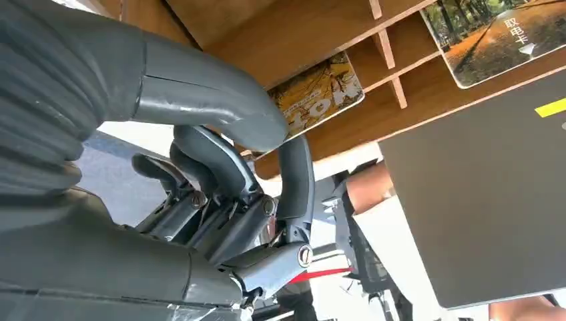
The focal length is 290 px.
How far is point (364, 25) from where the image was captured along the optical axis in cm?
12.7

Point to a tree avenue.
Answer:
[500, 33]

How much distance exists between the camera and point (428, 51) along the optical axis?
0.138 meters

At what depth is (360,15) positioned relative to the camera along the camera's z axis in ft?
0.428

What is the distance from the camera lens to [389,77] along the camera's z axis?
5.62 inches

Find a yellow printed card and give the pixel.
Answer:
(324, 93)

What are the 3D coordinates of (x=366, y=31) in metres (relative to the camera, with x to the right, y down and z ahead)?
(0.036, -0.057, 0.125)

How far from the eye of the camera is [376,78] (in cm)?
14.5

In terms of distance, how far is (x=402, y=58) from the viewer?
0.467 ft

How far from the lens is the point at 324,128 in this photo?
179 mm

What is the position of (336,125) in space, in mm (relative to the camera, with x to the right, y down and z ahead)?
(32, -23, 176)

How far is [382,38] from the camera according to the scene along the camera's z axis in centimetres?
13.2
